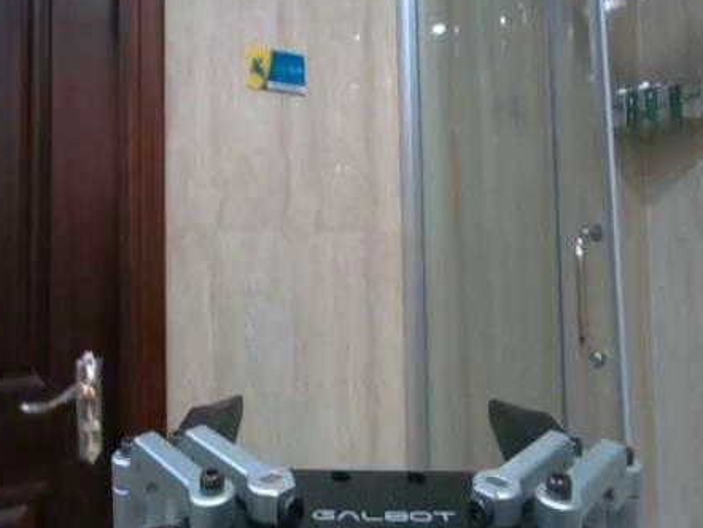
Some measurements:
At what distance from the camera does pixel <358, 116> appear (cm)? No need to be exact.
I'd say 109 centimeters.
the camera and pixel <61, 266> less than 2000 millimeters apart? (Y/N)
Y
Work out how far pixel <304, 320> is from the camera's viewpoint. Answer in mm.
It's 1016 millimeters away.
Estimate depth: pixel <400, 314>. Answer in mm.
That's 1116 millimeters.
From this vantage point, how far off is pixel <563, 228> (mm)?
It's 802 millimeters away.
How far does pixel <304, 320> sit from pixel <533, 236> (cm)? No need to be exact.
44 centimeters or so.
